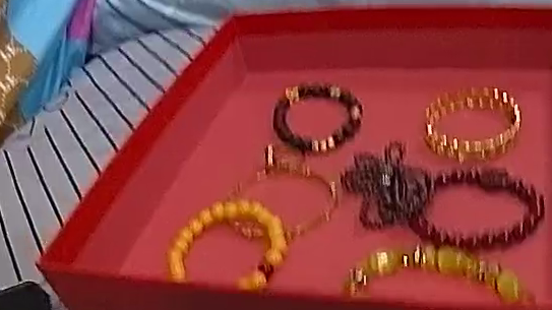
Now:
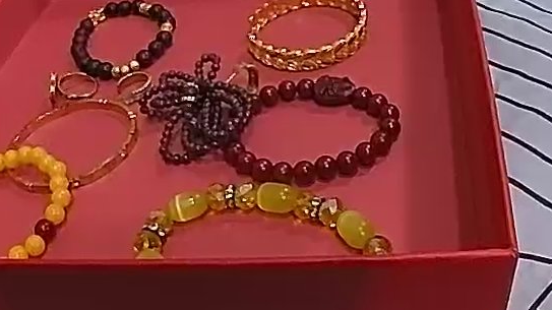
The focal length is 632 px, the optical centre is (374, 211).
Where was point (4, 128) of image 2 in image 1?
[219, 182]
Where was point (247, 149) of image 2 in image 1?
[429, 222]
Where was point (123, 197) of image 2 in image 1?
[326, 248]
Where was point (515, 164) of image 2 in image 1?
out of view
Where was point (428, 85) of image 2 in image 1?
out of view
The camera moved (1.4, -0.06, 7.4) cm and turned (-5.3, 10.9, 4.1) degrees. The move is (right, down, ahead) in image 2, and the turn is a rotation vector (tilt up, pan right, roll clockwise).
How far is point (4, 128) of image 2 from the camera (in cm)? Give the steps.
Same point in image 1: (219, 182)
Lens distortion: too large to triangulate
Depth ≈ 25.3 cm
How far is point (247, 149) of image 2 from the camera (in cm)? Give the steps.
Same point in image 1: (429, 222)
Lens distortion: small
With the camera's turn undone = (429, 222) rotated by (5.3, -10.9, -4.1) degrees = (307, 164)
Disparity in x = 307 - 247 = 60 px
Pixels from centre = 307 - 374 = -67 px
Depth = (focal length · move right - pixels from centre · move ahead) / disparity = (632 · 1.4 - (-67) · 7.4) / 60 = (884.8 - (-495.8)) / 60 = 1380.6 / 60 = 23.0 cm
